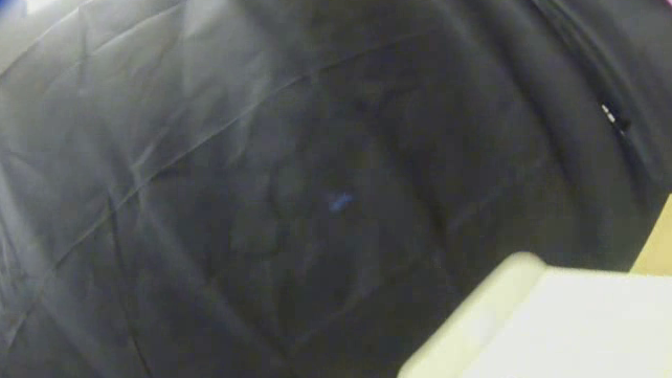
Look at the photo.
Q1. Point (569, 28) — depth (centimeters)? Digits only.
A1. 69.2

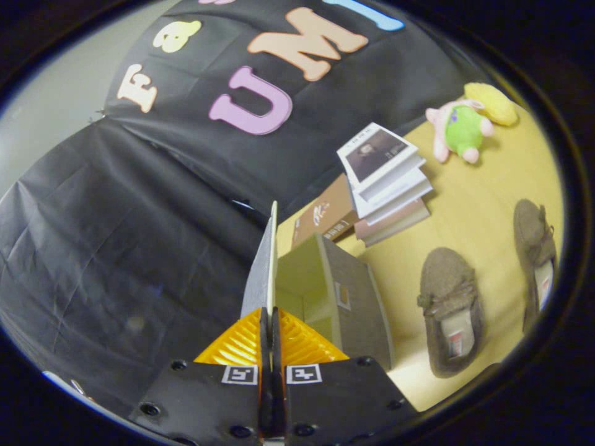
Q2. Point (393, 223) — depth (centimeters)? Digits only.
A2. 40.0

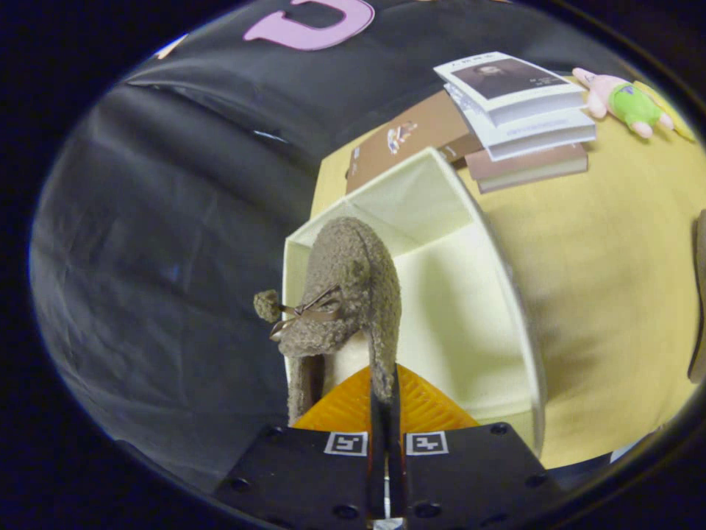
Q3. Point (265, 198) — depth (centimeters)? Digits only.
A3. 75.5

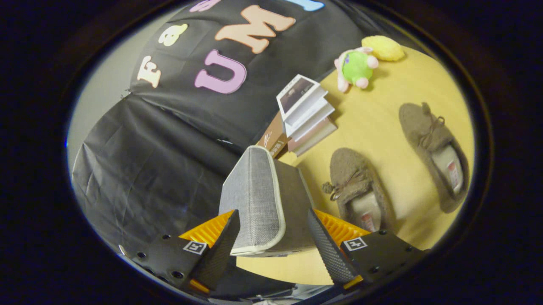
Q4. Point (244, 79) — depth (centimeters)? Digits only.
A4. 74.0

